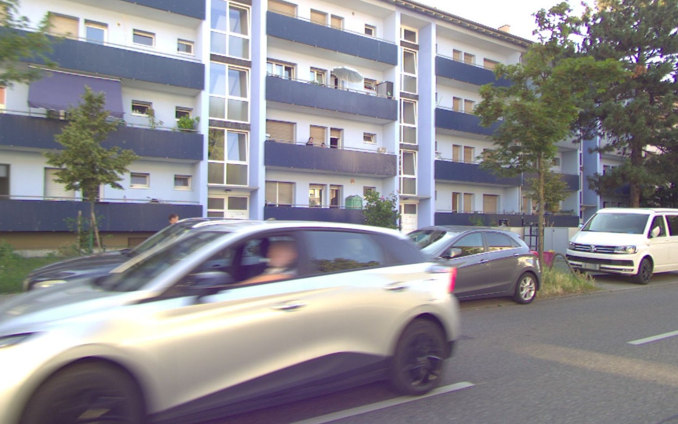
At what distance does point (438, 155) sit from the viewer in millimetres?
26717

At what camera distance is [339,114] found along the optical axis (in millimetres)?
22530

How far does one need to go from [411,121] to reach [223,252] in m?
22.7

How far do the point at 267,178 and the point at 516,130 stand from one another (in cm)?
1278

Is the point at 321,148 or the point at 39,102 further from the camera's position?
the point at 321,148

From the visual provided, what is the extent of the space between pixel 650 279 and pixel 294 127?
580 inches

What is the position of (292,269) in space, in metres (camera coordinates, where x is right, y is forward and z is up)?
(-0.36, 3.43, -0.42)

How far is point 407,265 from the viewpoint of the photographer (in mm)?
5024

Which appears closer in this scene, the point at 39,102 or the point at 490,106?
the point at 490,106

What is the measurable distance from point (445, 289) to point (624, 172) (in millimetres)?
21020

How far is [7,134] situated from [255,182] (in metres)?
9.01

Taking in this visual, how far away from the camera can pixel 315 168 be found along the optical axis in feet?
69.3

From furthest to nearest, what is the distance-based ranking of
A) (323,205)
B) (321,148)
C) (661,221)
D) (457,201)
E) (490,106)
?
(457,201), (323,205), (321,148), (661,221), (490,106)

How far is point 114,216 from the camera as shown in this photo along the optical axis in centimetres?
1590

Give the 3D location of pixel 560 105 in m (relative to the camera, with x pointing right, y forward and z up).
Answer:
(5.16, 10.96, 2.41)

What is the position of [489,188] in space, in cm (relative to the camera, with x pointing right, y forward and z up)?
(954, 2944, 143)

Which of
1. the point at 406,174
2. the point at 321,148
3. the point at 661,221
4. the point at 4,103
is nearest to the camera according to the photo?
the point at 661,221

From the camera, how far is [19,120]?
46.8 ft

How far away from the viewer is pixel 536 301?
9452mm

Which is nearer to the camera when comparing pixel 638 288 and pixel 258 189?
pixel 638 288

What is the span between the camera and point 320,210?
20.9 meters

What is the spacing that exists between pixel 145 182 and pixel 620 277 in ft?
54.8

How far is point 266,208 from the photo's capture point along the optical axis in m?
19.4
